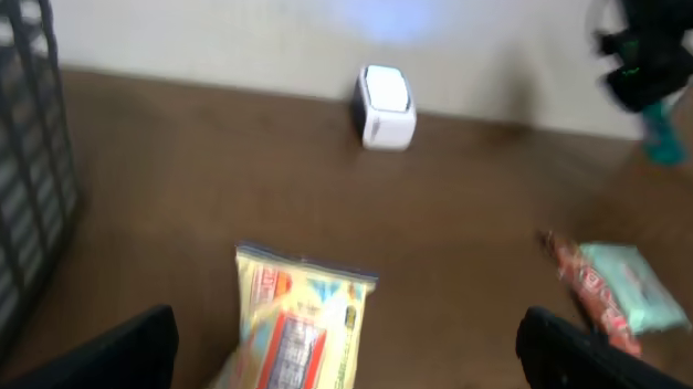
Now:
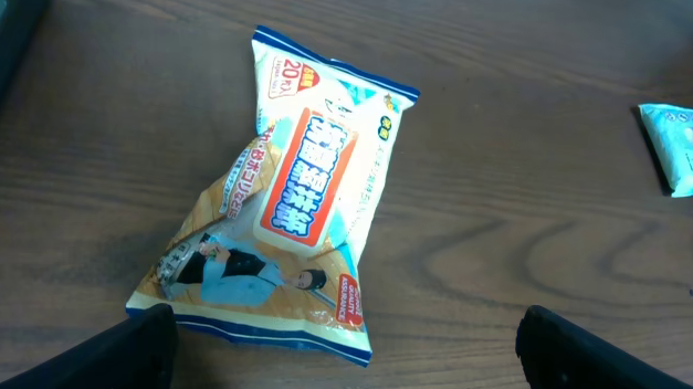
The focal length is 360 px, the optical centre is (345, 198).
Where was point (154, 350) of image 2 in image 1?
on the gripper
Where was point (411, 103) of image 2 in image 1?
[373, 286]
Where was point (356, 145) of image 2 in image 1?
[326, 340]
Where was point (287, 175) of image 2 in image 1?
[268, 377]
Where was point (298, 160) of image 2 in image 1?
[277, 361]
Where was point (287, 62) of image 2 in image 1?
[265, 271]
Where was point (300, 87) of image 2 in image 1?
[275, 294]
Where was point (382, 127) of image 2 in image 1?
[348, 316]
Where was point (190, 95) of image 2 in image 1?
[182, 301]
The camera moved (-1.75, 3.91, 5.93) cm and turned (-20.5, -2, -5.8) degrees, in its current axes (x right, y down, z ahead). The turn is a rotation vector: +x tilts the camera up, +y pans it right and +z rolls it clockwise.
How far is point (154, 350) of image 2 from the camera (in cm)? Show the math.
Match in image 1: it moves with the camera, so can't triangulate
Depth ≈ 8.6 cm
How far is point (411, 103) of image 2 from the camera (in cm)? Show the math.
Match in image 1: (373, 286)
Lens distortion: small
Corrected for the turn = (373, 286) rotated by (20.5, 2, 5.8) degrees = (383, 159)
Disparity in y = 159 - 103 = 56 px
Pixels from centre = 159 - 198 = -39 px
Depth = (focal length · move down - pixels from centre · move ahead) / disparity = (360 · 3.91 - (-39) · 5.93) / 56 = (1407.6 - (-231.27)) / 56 = 1638.87 / 56 = 29.3 cm
